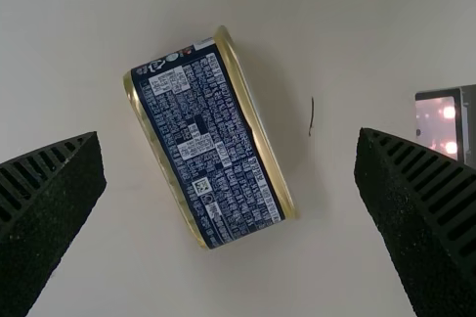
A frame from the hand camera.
| the can near (207, 148) span across | 4.8 centimeters |
